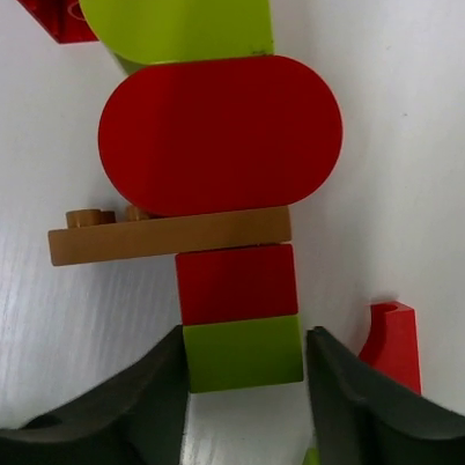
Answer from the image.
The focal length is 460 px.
Which direction, right or left, would a robot push the yellow-green brick at pixel <148, 27> to get it to the green tile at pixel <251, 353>?
Right.

In the image, to move the yellow-green brick at pixel <148, 27> to the green tile, is the direction down or up?
Down.

Check this for me: is the green tile narrower than 4 centimetres? Write 1 for yes and 0 for no.
1

